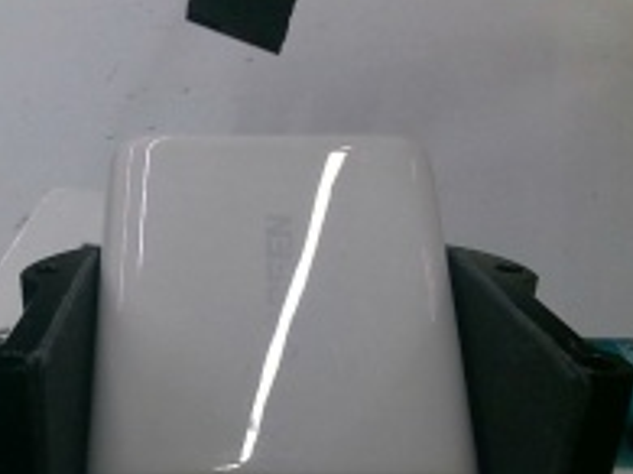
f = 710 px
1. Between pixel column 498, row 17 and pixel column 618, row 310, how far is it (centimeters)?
16.6 cm.
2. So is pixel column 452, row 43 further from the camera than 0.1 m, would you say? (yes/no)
Yes.
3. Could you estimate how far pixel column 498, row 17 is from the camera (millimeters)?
342 mm.
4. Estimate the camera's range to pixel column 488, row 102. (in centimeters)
30.5 cm.
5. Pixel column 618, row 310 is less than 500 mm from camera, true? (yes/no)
Yes.
